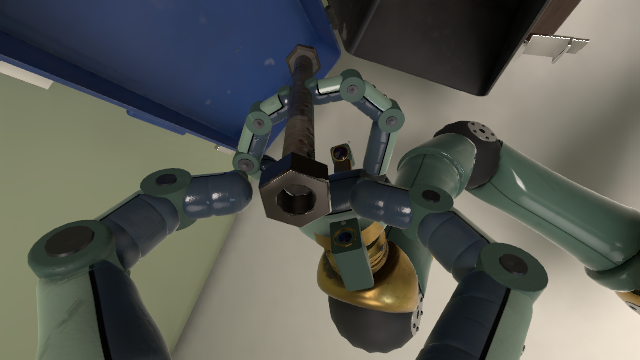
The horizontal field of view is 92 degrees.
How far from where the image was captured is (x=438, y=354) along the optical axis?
4.4 cm

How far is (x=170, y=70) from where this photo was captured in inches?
12.72

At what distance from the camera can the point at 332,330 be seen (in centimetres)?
63.7

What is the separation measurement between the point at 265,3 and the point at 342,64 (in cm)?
36.3

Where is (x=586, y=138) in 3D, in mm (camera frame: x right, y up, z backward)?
(482, 75, -558)

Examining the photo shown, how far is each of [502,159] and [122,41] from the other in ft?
1.327

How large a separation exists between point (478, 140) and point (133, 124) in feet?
1.380

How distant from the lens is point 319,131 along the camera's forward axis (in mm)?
696

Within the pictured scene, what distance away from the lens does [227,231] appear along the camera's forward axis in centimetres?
72.1

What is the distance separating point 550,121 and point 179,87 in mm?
631

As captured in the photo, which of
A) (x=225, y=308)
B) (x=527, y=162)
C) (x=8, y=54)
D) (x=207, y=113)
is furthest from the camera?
(x=225, y=308)

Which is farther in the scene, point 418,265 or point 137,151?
point 137,151

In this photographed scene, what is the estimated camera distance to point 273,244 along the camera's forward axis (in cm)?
69.4

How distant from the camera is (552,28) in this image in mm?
409

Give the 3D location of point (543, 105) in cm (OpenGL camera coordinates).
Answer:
(42.2, 14.1, -58.3)

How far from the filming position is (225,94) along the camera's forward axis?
408 millimetres

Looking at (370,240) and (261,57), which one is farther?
(261,57)

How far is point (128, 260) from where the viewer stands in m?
0.061

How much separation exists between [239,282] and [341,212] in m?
0.625

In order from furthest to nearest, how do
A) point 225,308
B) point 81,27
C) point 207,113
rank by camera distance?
1. point 225,308
2. point 207,113
3. point 81,27

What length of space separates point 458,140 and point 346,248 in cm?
26.2

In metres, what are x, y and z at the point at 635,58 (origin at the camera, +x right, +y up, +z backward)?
(0.565, 0.217, -0.552)

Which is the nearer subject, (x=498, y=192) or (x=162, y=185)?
(x=162, y=185)
